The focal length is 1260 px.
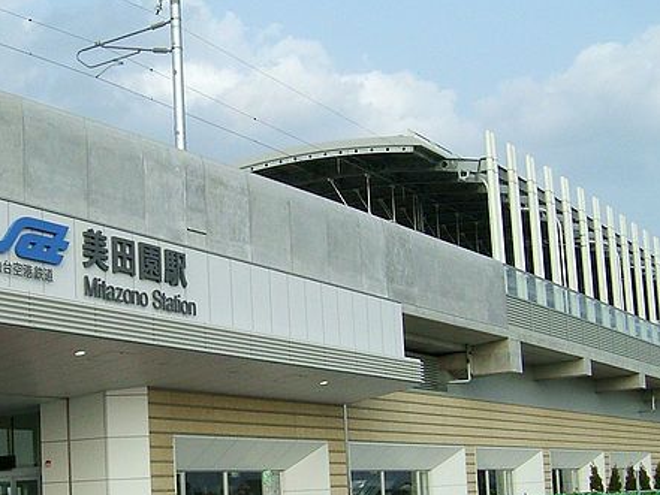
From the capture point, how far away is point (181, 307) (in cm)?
2312

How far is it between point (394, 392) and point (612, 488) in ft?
59.4

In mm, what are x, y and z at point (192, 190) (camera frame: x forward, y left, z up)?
(26327, 2872, 1188)

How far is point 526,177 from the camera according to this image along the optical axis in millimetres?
45935

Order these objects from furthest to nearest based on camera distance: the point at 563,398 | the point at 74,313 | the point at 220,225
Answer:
the point at 563,398 > the point at 220,225 > the point at 74,313

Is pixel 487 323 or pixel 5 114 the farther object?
pixel 487 323

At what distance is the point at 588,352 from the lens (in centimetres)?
4643

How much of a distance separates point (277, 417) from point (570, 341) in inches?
699

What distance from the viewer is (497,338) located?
131 feet

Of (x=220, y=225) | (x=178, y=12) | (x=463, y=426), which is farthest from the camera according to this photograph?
(x=463, y=426)

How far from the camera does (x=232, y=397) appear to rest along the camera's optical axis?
2875 centimetres

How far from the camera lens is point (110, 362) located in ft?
75.0

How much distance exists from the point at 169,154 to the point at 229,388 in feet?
18.0

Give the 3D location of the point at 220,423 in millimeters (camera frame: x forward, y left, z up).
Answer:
(28189, 2449, -3966)

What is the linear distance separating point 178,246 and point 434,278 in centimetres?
1398

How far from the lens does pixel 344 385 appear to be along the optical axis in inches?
1184

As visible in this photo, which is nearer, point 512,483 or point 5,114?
point 5,114

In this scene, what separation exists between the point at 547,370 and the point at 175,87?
20.4 metres

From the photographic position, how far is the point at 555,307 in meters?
44.6

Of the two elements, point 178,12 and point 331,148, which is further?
point 331,148

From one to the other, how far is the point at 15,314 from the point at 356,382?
1264 cm

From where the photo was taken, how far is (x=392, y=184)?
44.7 m

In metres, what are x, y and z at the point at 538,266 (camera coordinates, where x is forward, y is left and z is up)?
(44.94, -7.26, -0.70)
